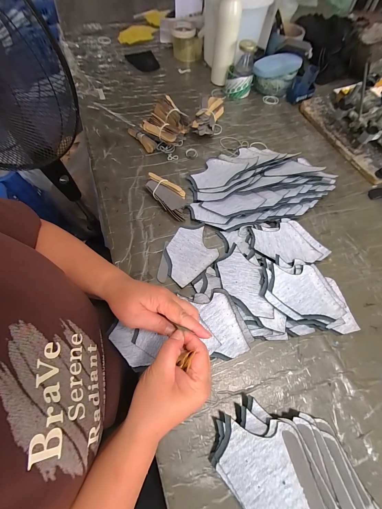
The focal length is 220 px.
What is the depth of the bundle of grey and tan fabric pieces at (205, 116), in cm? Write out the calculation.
Edges: (217, 97), (199, 135)
True span ≈ 12.0 cm
Span in pixels = √((217 − 199)² + (135 − 97)²) = 42 px
Distance from the camera = focal length × true span ÷ span in pixels = 220 × 12.0 ÷ 42 = 62.9 cm
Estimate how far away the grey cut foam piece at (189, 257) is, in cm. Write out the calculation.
Edges: (177, 284), (217, 249)
True span ≈ 10.8 cm
Span in pixels = √((217 − 177)² + (284 − 249)²) = 53 px
Distance from the camera = focal length × true span ÷ span in pixels = 220 × 10.8 ÷ 53 = 44.8 cm
